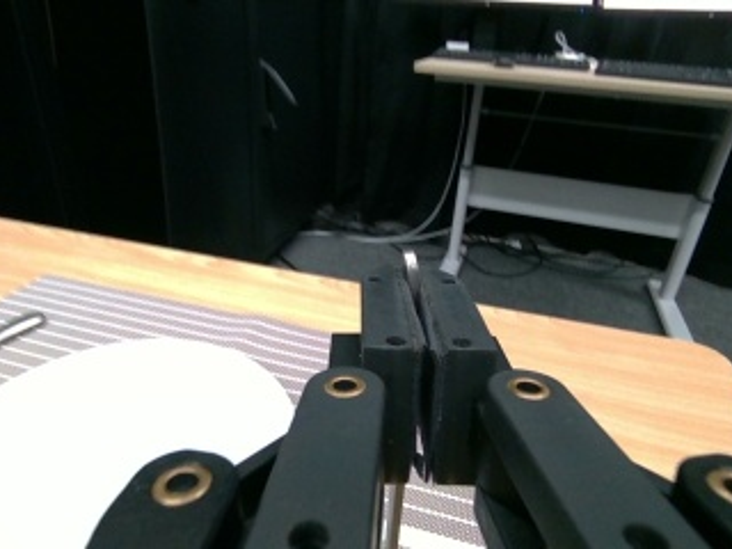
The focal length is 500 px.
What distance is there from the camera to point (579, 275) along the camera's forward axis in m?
1.83

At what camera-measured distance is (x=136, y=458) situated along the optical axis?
284 millimetres

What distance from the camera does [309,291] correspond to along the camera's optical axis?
46.5 cm

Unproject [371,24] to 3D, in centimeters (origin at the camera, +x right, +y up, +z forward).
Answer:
(2.1, 93.0, 183.8)

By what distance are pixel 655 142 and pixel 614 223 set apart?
0.31m

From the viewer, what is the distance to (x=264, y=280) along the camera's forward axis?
47.8cm

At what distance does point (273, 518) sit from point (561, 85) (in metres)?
1.33

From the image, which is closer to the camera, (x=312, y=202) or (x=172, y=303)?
(x=172, y=303)

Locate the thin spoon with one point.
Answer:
(410, 266)

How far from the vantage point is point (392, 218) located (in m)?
2.14

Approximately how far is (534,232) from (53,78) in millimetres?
1716

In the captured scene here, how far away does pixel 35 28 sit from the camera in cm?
120.4

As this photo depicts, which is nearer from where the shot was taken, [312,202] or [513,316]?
[513,316]

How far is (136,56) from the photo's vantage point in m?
1.25

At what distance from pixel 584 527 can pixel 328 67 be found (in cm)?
204.3

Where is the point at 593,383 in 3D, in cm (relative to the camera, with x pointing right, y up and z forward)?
(16.8, -8.0, 36.5)

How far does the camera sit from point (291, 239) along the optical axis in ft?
6.58

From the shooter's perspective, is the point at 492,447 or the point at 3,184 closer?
the point at 492,447
